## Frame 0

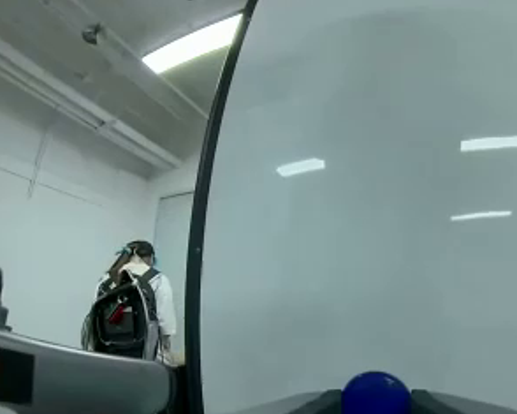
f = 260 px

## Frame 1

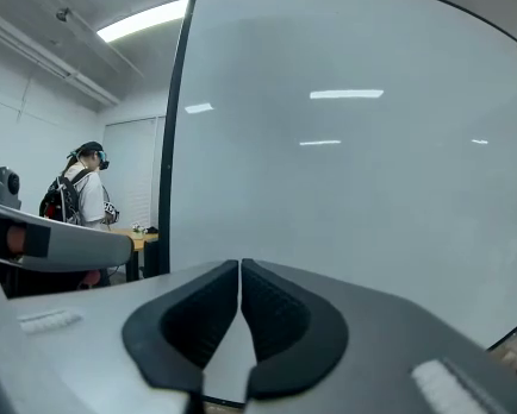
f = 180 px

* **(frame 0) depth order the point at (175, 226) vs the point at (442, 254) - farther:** The point at (175, 226).
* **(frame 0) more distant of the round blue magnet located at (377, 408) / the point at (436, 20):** The point at (436, 20).
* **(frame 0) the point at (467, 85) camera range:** 0.18 meters.
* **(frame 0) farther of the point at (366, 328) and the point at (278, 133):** The point at (278, 133).
